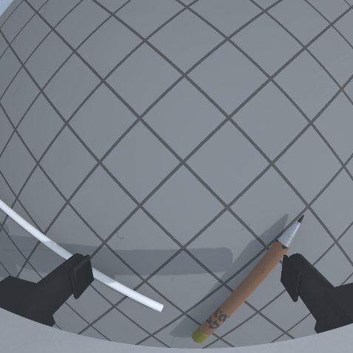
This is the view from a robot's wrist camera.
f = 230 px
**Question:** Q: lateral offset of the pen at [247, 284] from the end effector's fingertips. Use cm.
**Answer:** 3.6 centimeters right

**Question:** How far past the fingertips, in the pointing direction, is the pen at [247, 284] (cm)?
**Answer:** 1.1 centimeters

